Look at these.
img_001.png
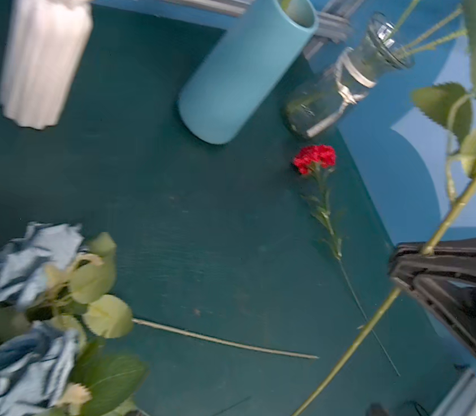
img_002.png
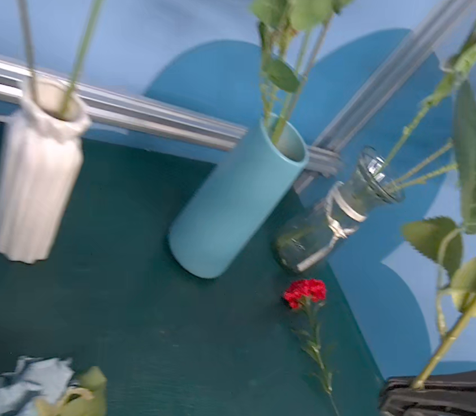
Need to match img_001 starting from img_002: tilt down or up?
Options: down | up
down
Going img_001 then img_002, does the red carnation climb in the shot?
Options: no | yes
no
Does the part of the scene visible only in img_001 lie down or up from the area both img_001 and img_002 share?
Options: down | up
down
